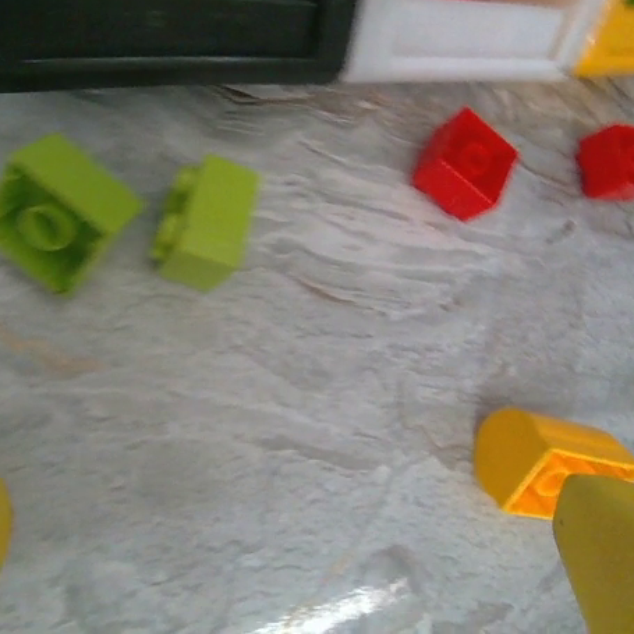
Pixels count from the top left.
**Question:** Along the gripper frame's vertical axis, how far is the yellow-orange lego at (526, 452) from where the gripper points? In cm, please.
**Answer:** 5.8 centimeters down

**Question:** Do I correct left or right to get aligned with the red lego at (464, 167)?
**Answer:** right

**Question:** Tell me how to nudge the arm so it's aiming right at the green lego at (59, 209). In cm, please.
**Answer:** 5.9 centimeters to the left, 3.1 centimeters up

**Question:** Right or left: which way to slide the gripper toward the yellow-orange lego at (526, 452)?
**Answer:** right

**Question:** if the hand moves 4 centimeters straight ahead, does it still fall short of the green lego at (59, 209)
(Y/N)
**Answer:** Y

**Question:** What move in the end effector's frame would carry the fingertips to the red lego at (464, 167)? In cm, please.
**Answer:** 7.2 centimeters to the right, 2.6 centimeters up, 14.9 centimeters forward

